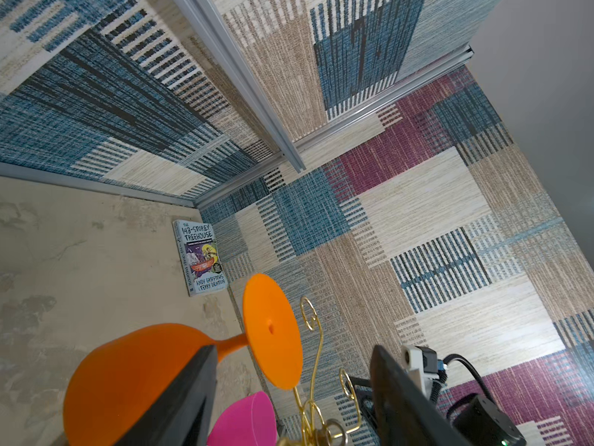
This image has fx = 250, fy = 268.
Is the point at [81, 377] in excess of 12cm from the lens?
yes

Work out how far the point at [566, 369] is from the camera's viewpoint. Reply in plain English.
Somewhere near 66cm.

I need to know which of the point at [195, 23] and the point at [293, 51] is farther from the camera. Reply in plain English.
Looks like the point at [293, 51].

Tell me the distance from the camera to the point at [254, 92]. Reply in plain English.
38cm, roughly.

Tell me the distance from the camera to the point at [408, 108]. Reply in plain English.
Estimated at 76cm.

